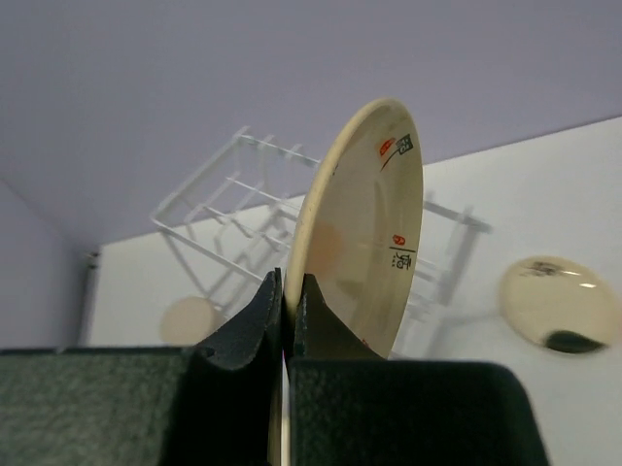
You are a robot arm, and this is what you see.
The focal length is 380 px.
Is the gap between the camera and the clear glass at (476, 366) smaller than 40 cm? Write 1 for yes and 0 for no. There isn't a clear glass in this view.
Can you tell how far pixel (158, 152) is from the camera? That's 59.2 cm.
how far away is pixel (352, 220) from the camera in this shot About 20.1 cm from the camera.
